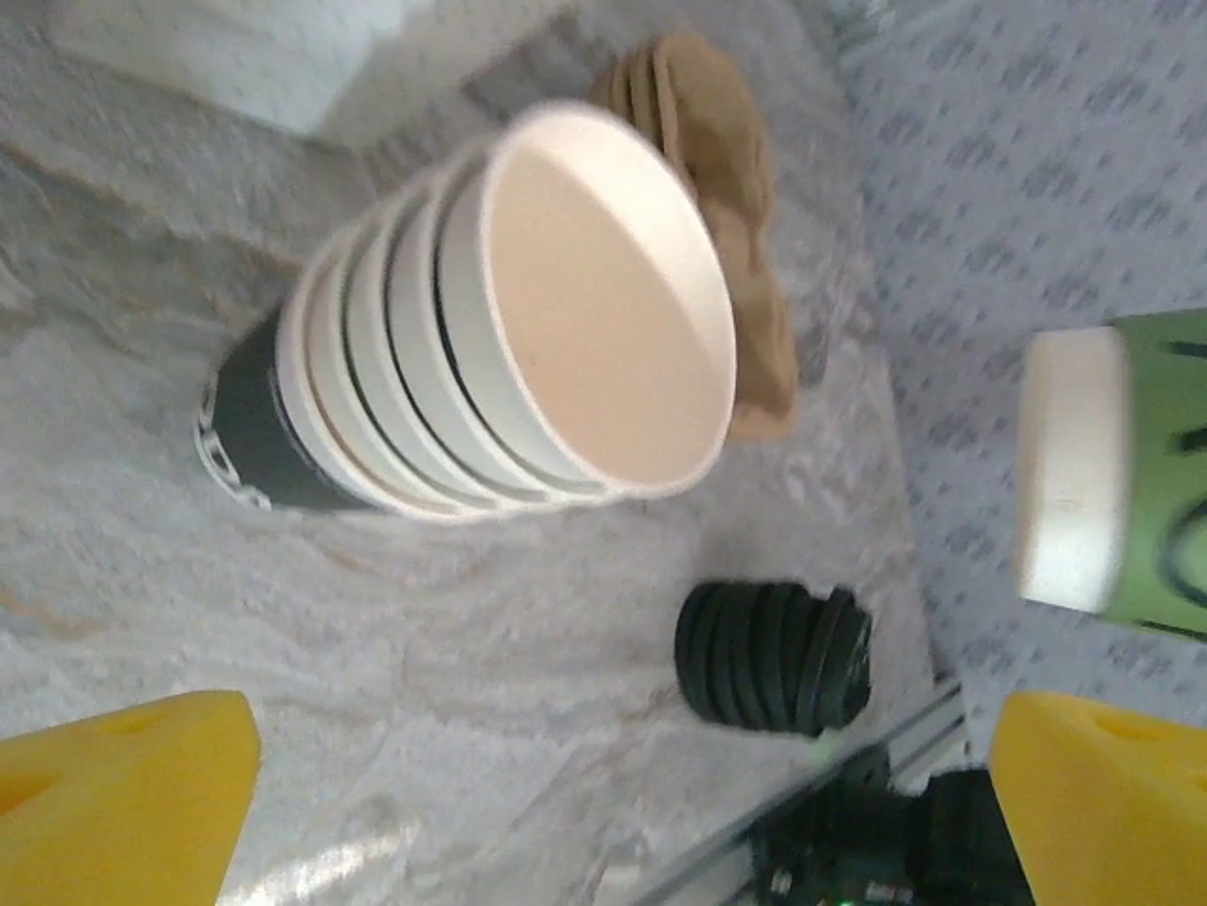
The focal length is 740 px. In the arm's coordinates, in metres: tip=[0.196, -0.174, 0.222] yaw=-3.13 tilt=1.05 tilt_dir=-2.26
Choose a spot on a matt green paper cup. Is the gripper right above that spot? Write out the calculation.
Matt green paper cup: pixel (1113, 419)
Spot straight below the gripper: (122, 690)
Error right in the picture ≈ 0.086 m
Error up in the picture ≈ 0.052 m
Picture right, in the arm's axes = (cos(yaw), sin(yaw)) = (cos(-3.13), sin(-3.13)) = (-1.000, -0.012)
Picture up, in the arm's axes = (-sin(yaw), cos(yaw)) = (0.012, -1.000)
Move = error right · picture right + error up · picture up = 0.086 · (-1.000, -0.012) + 0.052 · (0.012, -1.000) = (-0.085, -0.053) m
New position = tip + move = (0.196, -0.174) + (-0.085, -0.053) = (0.111, -0.227) m
Length of the move = √((-0.085)² + (-0.053)²) = 0.100 m
Lined up (within 0.02 m)? 0.100 ≥ 0.02, so no
